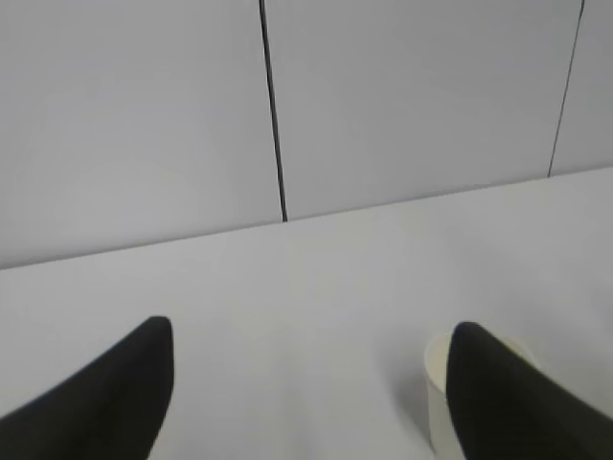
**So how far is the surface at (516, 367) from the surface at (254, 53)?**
Approximately 50.7 cm

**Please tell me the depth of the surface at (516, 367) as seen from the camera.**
Approximately 8.8 cm

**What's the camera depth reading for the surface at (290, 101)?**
Approximately 57.3 cm

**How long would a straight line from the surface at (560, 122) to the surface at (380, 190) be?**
Approximately 27.5 cm

